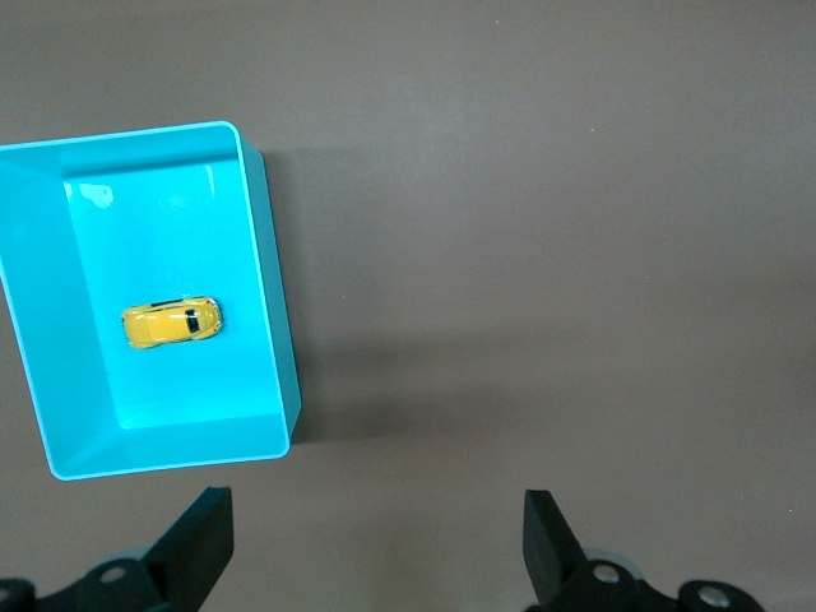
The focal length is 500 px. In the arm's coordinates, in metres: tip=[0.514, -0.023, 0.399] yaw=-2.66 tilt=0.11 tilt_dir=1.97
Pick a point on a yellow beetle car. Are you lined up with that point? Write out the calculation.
Yellow beetle car: at (157, 324)
Where the gripper would land: (405, 296)
Error right in the picture ≈ -0.264 m
Error up in the picture ≈ -0.017 m
Picture right, in the arm's axes = (cos(yaw), sin(yaw)) = (cos(-2.66), sin(-2.66)) = (-0.886, -0.463)
Picture up, in the arm's axes = (-sin(yaw), cos(yaw)) = (0.463, -0.886)
Move = error right × picture right + error up × picture up = -0.264 × (-0.886, -0.463) + (-0.017) × (0.463, -0.886) = (0.226, 0.137) m
Goal = tip + move = (0.514, -0.023) + (0.226, 0.137) = (0.740, 0.114) m
Length of the move = √(0.226² + 0.137²) = 0.264 m
Lined up (within 0.02 m)? 0.264 ≥ 0.02, so no
